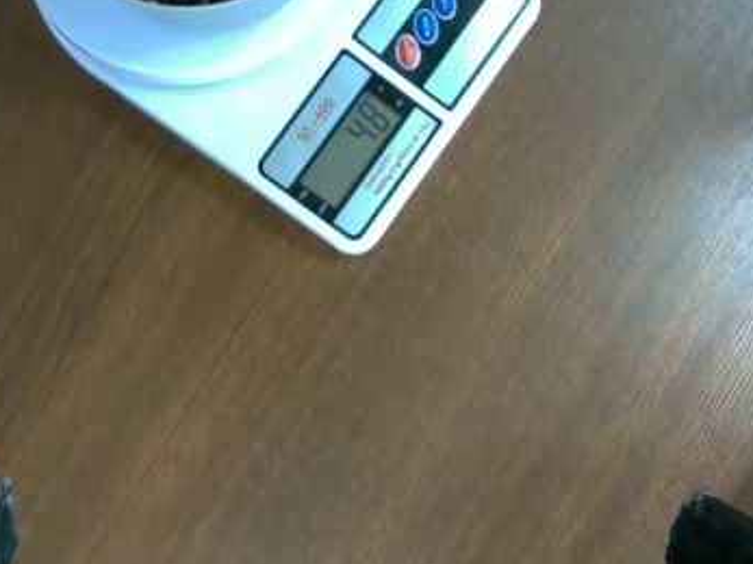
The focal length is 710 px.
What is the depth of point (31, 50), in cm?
33.7
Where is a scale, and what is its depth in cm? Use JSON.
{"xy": [324, 94], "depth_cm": 31.4}
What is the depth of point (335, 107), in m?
0.314
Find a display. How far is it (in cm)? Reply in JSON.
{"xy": [354, 146], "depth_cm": 31.5}
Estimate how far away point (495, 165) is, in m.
0.334
